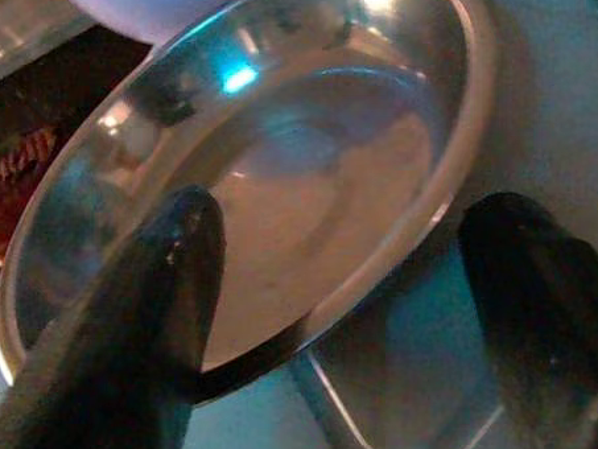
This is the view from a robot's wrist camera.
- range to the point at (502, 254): 0.083 m
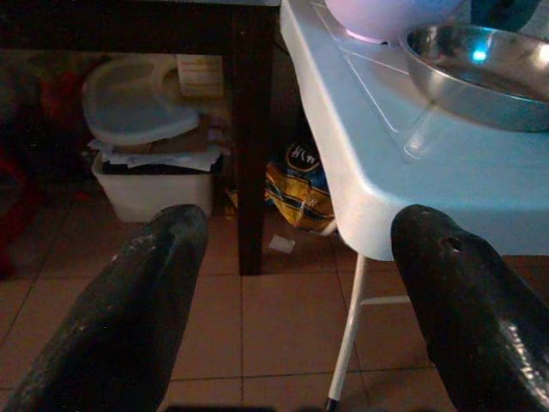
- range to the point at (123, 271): 0.065 m
